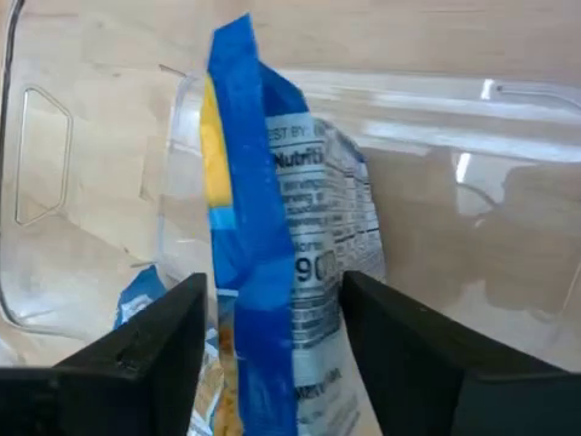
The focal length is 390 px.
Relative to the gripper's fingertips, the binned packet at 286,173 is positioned 0.1 centimeters right, 3.3 centimeters up and 0.6 centimeters back.
